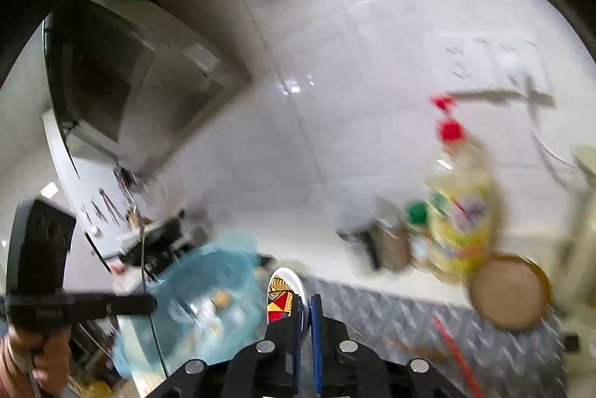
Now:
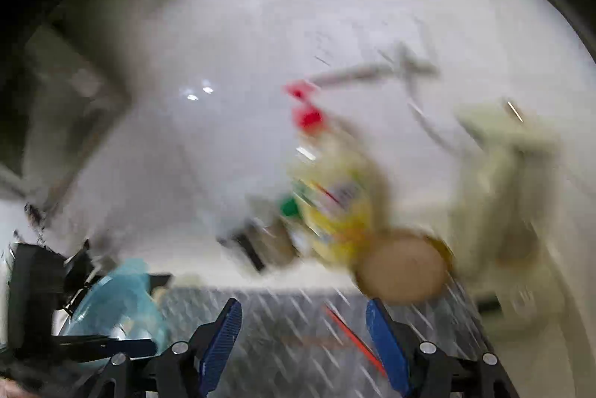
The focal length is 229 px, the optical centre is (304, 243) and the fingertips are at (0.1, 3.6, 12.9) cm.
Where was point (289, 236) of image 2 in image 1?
[408, 242]
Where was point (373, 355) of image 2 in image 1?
[468, 372]
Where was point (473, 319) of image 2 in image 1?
[559, 356]
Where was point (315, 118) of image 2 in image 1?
[456, 132]
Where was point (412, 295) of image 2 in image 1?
[513, 321]
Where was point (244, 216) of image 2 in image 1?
[369, 215]
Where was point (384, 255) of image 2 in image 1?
[495, 277]
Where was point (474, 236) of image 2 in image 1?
[581, 277]
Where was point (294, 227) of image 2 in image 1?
[416, 235]
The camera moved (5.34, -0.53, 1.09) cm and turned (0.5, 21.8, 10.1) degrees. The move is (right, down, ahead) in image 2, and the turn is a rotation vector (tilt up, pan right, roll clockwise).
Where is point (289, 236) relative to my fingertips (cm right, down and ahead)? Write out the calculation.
In image 1: (408, 242)
Lens distortion: too large to triangulate
Depth ≈ 37.1 cm
Right of the camera = (x - centre x) · depth / focal length = (289 - 304) · 37.1 / 229 = -2.4 cm
Down from the camera = (y - centre y) · depth / focal length = (236 - 243) · 37.1 / 229 = -1.1 cm
Offset = (right, down, depth) - fingertips = (-2.4, -1.1, 37.1) - (0.1, 3.6, 12.9) = (-2.5, -4.7, 24.2) cm
Between the fingers? no
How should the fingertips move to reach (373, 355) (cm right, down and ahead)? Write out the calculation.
In image 1: (468, 372)
Lens distortion: too large to triangulate
Depth ≈ 22.9 cm
Right of the camera ≈ 7.9 cm
Down from the camera ≈ 12.7 cm
Offset = (right, down, depth) - fingertips = (7.9, 12.7, 22.9) - (0.1, 3.6, 12.9) = (7.8, 9.1, 10.0) cm
Between the fingers? no
